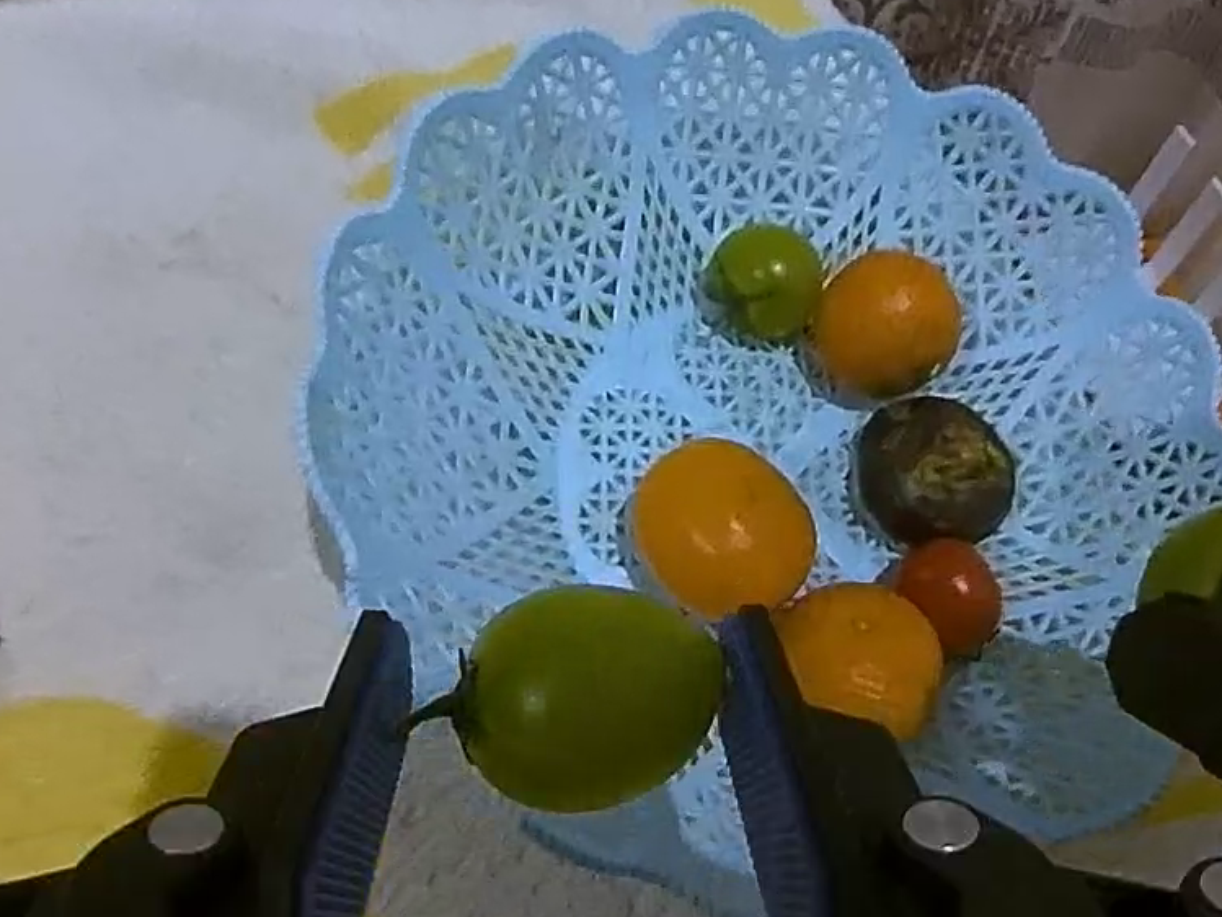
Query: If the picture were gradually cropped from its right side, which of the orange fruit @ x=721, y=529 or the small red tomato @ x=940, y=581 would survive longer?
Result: the orange fruit
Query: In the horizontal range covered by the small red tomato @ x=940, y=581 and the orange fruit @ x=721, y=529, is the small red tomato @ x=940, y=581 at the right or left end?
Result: right
